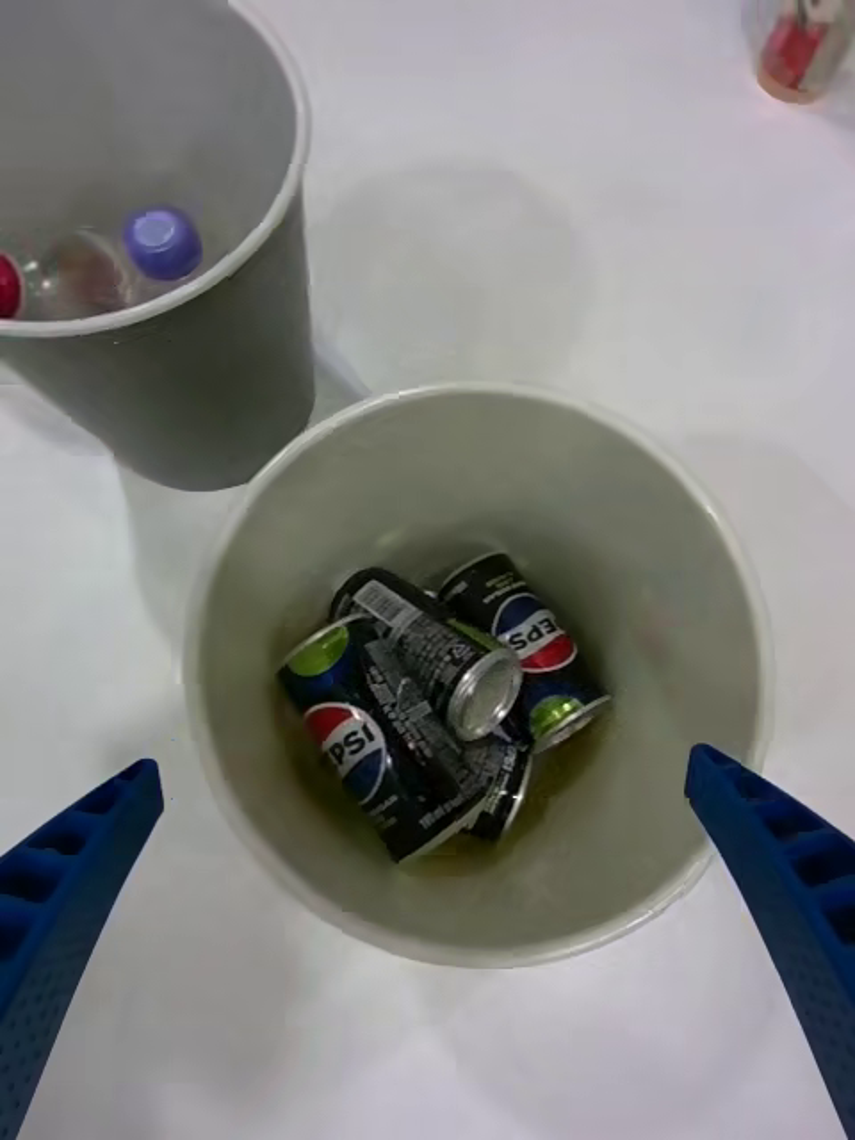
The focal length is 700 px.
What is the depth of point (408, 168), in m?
0.592
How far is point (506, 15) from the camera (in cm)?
65.0
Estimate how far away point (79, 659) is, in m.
0.465
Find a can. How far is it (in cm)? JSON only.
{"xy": [471, 686], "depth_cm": 33.3}
